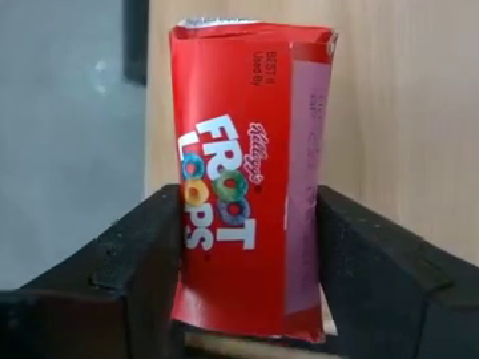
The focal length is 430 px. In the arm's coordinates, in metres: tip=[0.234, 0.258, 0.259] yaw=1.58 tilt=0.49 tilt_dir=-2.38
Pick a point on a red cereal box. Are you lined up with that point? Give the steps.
Red cereal box: at (249, 64)
Going straight down, the gripper lands at: (247, 203)
Gap right in the image ≈ 0.004 m
Gap up in the image ≈ 0.033 m
Image right, in the arm's axes = (cos(yaw), sin(yaw)) = (cos(1.58), sin(1.58)) = (-0.009, 1.000)
Image up, in the arm's axes = (-sin(yaw), cos(yaw)) = (-1.000, -0.009)
Move = gap right × image right + gap up × image up = 0.004 × (-0.009, 1.000) + 0.033 × (-1.000, -0.009) = (-0.033, 0.004) m
Target = tip + move = (0.234, 0.258) + (-0.033, 0.004) = (0.201, 0.262) m
Length of the move = √((-0.033)² + 0.004²) = 0.033 m
Lined up (within 0.02 m)? 0.033 ≥ 0.02, so no
